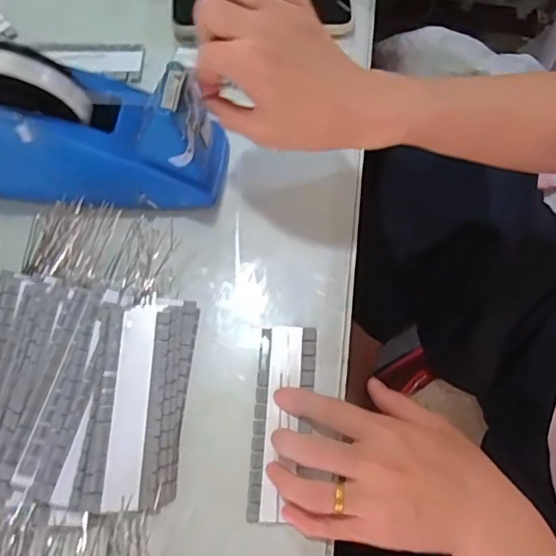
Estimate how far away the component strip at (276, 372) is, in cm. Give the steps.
Edges: (289, 326), (274, 524)
Real size ≈ 13.4 cm
Size in pixels = √((289 - 274)² + (524 - 326)²) = 199 px
Focal length ≈ 560 px
Distance = focal length · real size / size in pixels = 560 · 13.4 / 199 = 37.7 cm
